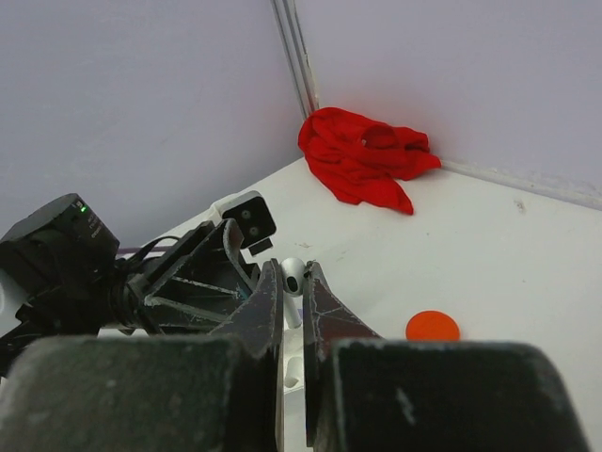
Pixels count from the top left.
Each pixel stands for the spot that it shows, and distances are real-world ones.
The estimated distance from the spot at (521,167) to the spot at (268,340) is 523 millimetres.
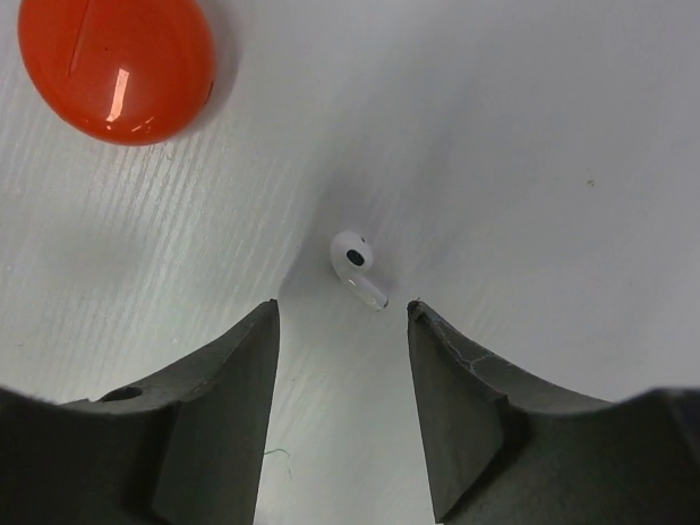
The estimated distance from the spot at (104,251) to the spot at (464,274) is 126 millimetres.
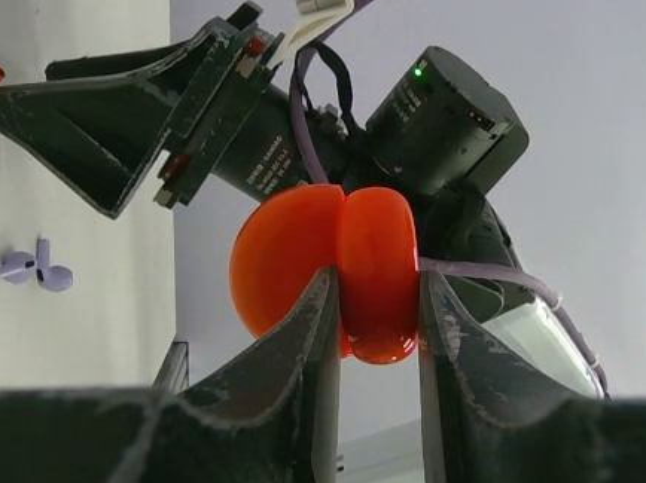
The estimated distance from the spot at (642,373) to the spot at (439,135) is 892 millimetres.
